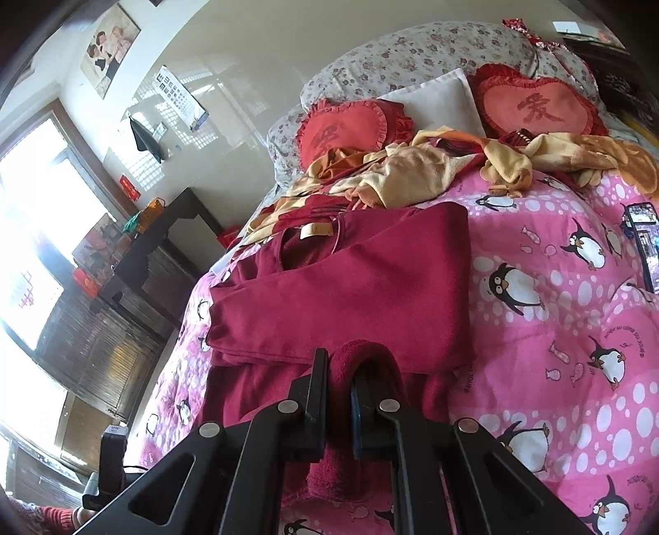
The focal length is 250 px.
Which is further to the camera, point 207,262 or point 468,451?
point 207,262

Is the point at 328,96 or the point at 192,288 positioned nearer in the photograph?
the point at 328,96

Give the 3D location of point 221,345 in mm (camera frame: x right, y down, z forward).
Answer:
(-162, 79, 347)

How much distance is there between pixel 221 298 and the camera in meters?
0.379

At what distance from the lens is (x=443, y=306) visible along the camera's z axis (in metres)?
0.197

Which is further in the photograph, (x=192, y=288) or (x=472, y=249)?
(x=192, y=288)

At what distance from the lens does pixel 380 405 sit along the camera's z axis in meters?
0.077

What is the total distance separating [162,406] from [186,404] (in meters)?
0.079

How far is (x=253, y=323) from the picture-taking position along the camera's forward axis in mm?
335

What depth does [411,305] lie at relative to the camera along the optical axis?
21.8cm

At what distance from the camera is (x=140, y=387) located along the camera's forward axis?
1.704 metres

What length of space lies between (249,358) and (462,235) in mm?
288

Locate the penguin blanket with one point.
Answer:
(577,329)

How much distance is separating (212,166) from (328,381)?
1737 mm

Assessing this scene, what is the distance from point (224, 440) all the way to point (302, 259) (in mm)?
303

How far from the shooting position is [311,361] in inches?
10.66

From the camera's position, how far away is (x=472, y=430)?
62 millimetres

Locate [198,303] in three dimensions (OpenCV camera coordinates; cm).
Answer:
(-30.9, 2.6, 53.7)
